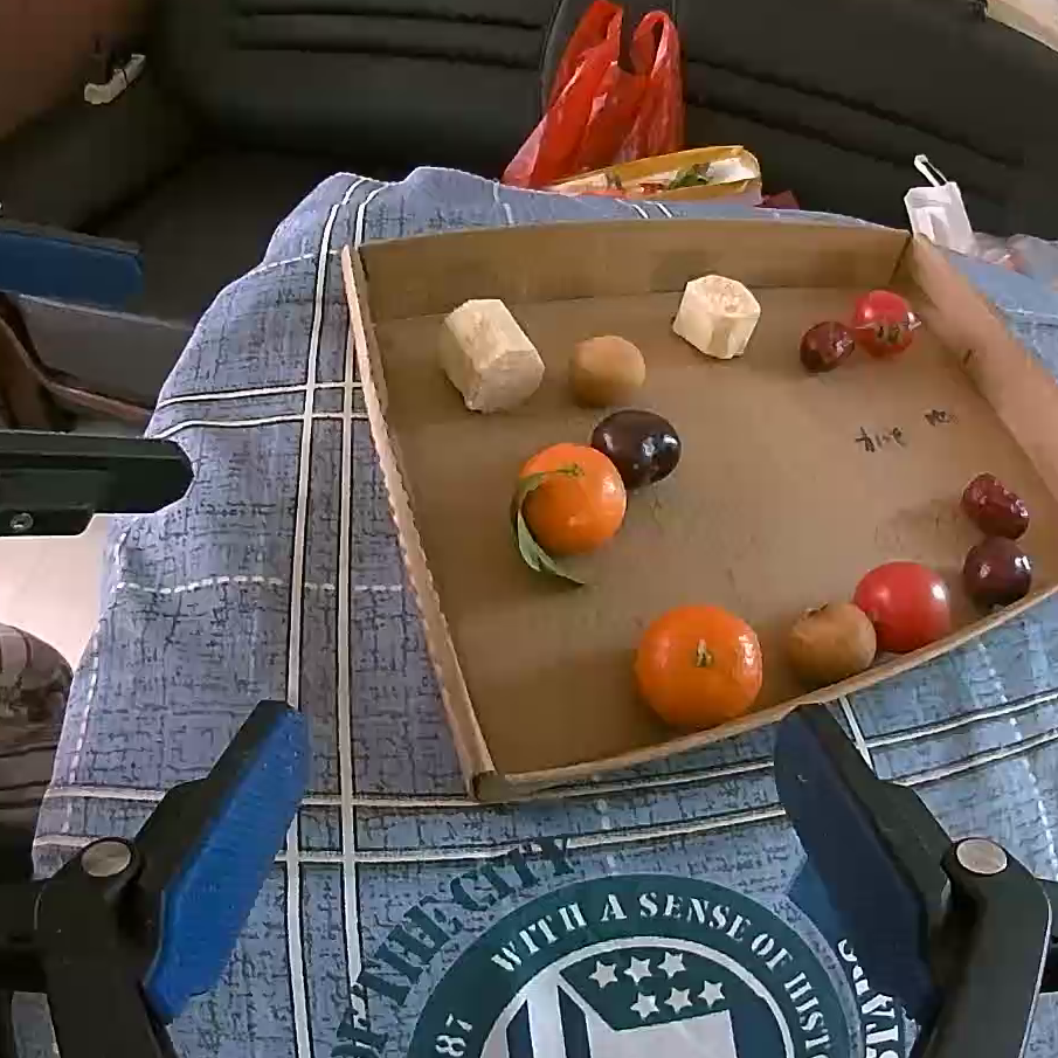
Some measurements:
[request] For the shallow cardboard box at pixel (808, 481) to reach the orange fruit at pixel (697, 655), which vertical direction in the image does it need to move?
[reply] down
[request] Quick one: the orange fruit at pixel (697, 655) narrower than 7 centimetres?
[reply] yep
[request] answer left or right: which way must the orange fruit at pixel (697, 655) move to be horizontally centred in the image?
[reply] left
